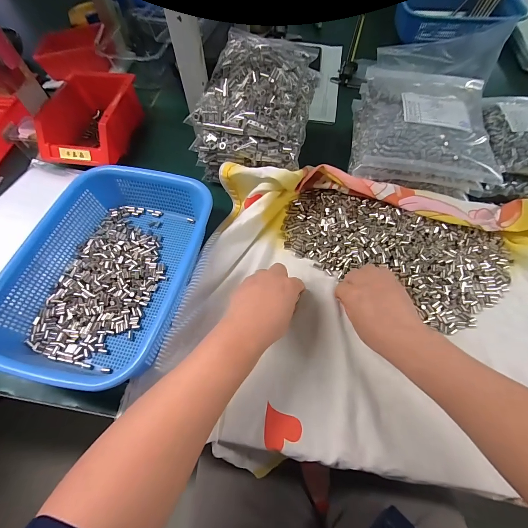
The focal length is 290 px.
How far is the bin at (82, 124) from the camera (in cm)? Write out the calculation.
Edge pixels: (34, 119), (142, 119)
True span: about 19.8 cm
Span in the image = 142 - 34 = 108 px
Depth = focal length * true span / span in the image = 290 * 19.8 / 108 = 53.2 cm
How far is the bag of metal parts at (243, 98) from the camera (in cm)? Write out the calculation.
Edge pixels: (236, 28), (205, 165)
True span: about 21.5 cm
Span in the image = sqrt((236 - 205)^2 + (165 - 28)^2) = 140 px
Depth = focal length * true span / span in the image = 290 * 21.5 / 140 = 44.5 cm
